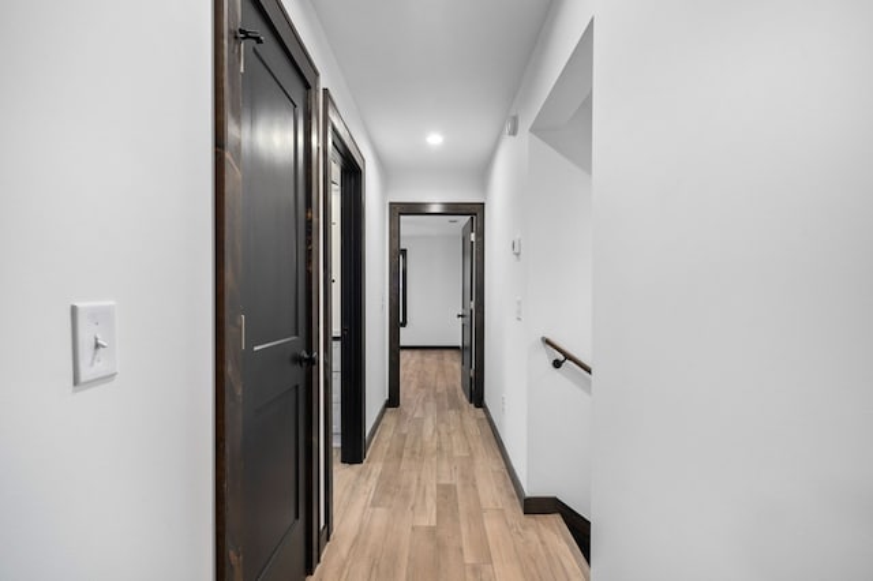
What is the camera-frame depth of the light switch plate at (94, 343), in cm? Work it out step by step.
Edge pixels: (92, 302), (94, 382)
Actual size parallel to the image plane: about 12.3 cm
Apparent size = sqrt((94 - 92)^2 + (382 - 302)^2) = 80 px
Focal length: about 490 px
Depth = focal length * actual size / apparent size = 490 * 12.3 / 80 = 75.3 cm
